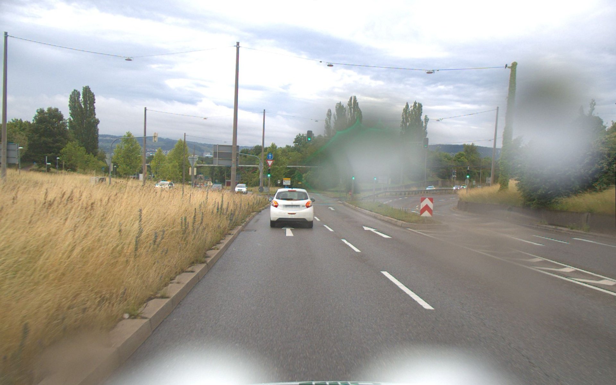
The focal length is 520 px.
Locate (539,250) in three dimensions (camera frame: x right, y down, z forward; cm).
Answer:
(609, 157, 1395)

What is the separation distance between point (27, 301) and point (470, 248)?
37.5ft

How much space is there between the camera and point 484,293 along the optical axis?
7.74 m

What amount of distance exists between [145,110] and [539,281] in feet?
225

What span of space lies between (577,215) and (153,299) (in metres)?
24.7

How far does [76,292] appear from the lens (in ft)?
15.9

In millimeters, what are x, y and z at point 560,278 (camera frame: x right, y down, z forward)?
(4466, 1526, 9328)

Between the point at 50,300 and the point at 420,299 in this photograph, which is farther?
the point at 420,299

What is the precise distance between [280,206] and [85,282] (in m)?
14.0

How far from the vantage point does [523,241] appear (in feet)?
55.6

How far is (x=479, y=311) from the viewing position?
22.1ft

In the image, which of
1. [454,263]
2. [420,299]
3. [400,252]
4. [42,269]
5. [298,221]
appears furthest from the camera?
[298,221]

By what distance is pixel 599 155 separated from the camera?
2824 cm

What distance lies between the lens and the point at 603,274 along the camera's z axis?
32.6 ft

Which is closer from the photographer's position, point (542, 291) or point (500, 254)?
point (542, 291)

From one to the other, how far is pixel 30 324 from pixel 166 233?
15.1 ft

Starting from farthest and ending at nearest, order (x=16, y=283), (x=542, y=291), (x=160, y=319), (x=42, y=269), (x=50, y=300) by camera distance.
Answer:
(x=542, y=291) → (x=160, y=319) → (x=42, y=269) → (x=16, y=283) → (x=50, y=300)

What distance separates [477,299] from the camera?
732cm

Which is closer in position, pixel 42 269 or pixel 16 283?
pixel 16 283

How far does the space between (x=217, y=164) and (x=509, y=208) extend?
2181 centimetres

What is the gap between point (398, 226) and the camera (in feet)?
69.8

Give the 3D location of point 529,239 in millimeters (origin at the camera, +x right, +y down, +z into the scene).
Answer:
(7363, 1624, 17621)

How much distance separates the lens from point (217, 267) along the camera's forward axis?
980 centimetres
